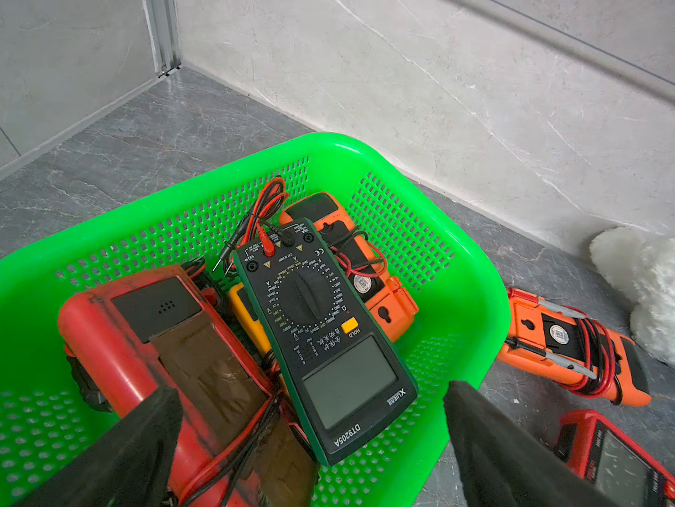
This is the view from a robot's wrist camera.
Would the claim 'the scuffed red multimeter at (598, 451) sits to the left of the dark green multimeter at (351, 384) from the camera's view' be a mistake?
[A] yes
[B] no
A
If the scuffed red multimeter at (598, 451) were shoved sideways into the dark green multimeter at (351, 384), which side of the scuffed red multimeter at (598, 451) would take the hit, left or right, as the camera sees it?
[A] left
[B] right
A
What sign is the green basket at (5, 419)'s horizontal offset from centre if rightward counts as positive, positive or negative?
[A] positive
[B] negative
B
